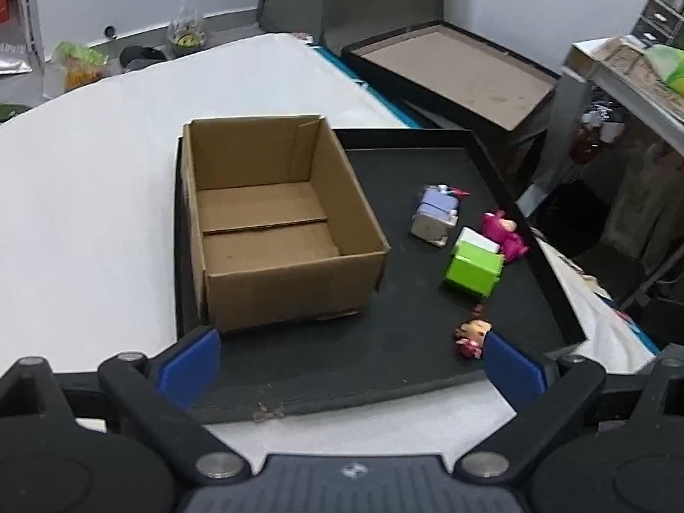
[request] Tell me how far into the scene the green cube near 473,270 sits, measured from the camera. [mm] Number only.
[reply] 465
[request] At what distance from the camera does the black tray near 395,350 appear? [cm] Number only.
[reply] 43.0
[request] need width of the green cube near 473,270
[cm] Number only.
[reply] 5.4
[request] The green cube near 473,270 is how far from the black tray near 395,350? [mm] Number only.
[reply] 119
